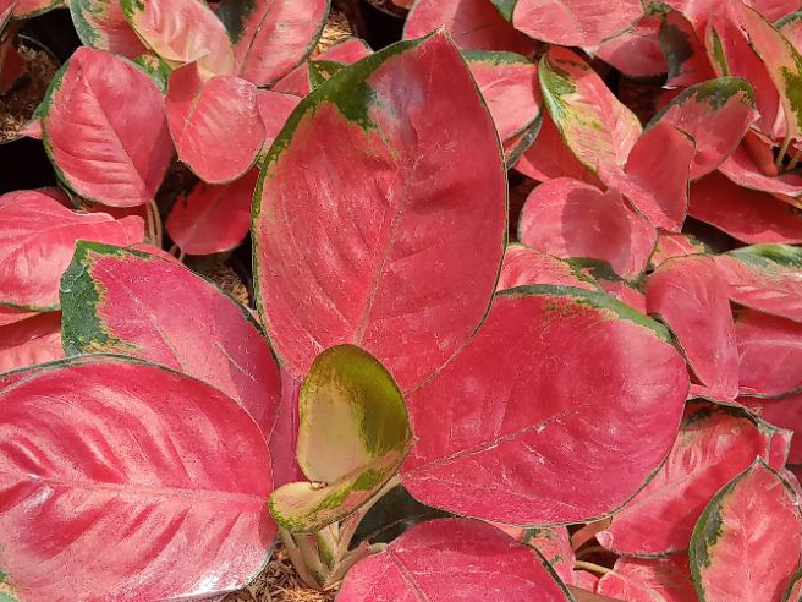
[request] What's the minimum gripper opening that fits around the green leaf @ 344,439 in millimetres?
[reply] about 38 mm
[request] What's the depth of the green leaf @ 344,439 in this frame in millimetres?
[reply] about 543 mm
